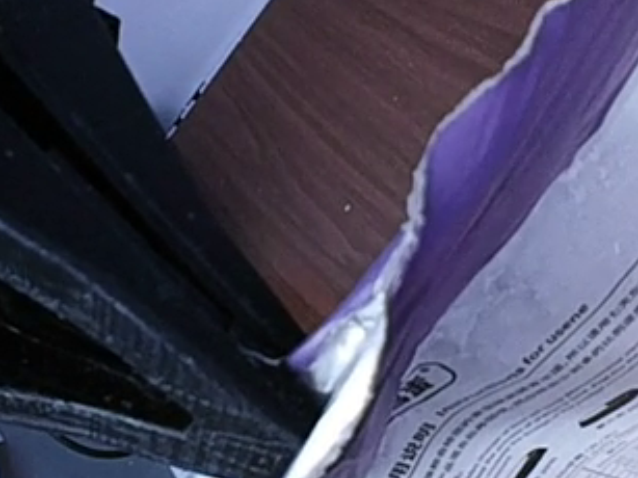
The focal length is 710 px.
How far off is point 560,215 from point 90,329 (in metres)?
0.086

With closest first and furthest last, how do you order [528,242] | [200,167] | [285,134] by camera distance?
[528,242]
[285,134]
[200,167]

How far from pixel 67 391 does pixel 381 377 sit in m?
0.045

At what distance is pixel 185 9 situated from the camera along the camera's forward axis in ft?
2.030

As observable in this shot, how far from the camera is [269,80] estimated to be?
559 mm

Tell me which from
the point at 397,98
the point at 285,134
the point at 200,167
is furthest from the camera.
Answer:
the point at 200,167

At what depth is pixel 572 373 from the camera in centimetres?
15.2

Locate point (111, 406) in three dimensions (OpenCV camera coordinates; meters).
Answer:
(-0.029, 0.024, 0.094)

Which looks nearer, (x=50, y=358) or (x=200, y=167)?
(x=50, y=358)

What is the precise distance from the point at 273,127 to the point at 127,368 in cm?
45.8

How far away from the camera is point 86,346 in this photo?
0.099 meters

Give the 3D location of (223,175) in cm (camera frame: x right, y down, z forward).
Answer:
(-7.7, -5.1, 56.2)

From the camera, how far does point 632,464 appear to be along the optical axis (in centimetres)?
20.2

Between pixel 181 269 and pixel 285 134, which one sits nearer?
pixel 181 269

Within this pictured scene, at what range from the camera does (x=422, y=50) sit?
0.477 metres

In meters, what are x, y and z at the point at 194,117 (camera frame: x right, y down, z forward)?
(-0.108, -0.106, 0.601)

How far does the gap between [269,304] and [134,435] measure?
2.7 cm

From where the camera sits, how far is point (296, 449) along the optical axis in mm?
85

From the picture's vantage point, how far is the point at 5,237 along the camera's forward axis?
76 mm

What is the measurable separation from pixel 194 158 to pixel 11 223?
1.711ft

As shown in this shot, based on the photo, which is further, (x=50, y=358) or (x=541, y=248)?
(x=541, y=248)

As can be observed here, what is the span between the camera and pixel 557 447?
0.171 metres

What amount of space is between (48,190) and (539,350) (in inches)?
4.09
